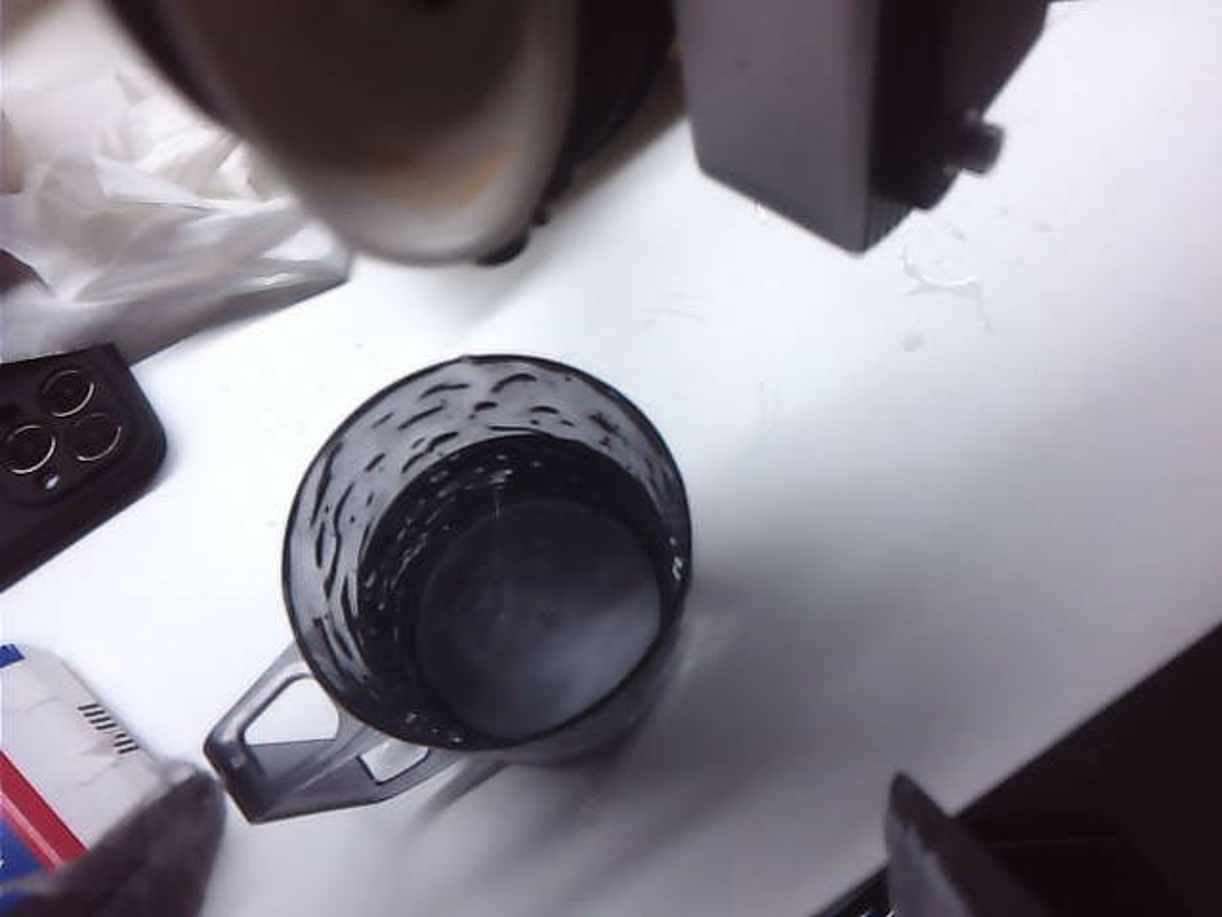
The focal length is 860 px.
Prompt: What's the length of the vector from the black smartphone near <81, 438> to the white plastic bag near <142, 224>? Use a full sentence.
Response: The estimated distance from the white plastic bag near <142, 224> to the black smartphone near <81, 438> is 68 mm.

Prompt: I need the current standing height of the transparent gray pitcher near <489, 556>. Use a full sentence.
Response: As it sits, the transparent gray pitcher near <489, 556> is 94 mm tall.

